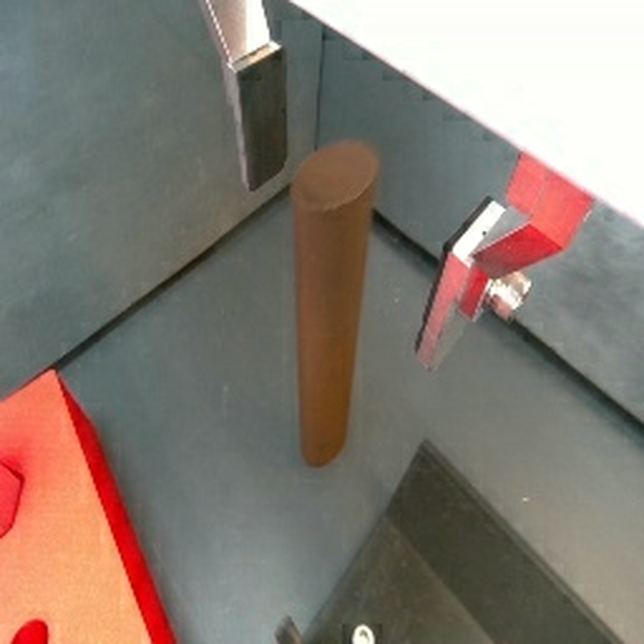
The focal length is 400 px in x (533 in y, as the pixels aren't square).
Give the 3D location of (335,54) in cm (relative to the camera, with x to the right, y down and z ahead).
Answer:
(2.0, -19.2, 36.9)

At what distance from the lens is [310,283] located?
14.9cm

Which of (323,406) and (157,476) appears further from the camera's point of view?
(157,476)

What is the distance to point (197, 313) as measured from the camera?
30.0cm

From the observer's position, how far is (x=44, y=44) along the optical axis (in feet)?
0.858

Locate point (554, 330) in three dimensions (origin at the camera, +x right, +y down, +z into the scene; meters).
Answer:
(0.166, 0.003, 0.271)

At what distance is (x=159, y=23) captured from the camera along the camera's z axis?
299 mm

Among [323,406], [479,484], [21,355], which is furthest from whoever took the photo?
[21,355]

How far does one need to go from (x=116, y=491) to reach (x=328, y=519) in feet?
0.406

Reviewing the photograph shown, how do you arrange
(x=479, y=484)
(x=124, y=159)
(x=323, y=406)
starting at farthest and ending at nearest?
1. (x=124, y=159)
2. (x=479, y=484)
3. (x=323, y=406)

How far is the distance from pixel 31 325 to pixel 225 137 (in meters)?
0.179

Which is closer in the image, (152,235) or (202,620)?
(202,620)

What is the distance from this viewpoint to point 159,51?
0.983 ft

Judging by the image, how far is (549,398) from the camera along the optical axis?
0.266m

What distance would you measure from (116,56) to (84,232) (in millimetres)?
100

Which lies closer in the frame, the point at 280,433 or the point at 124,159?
the point at 280,433

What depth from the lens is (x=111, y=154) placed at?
0.284 m

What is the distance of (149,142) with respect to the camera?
298 mm

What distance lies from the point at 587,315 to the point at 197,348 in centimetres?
26.9

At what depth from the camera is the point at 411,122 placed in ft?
1.083

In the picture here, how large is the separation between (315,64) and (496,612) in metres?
0.358

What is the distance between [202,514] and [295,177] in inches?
6.43

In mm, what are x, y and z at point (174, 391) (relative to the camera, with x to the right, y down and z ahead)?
(-95, 34, 267)
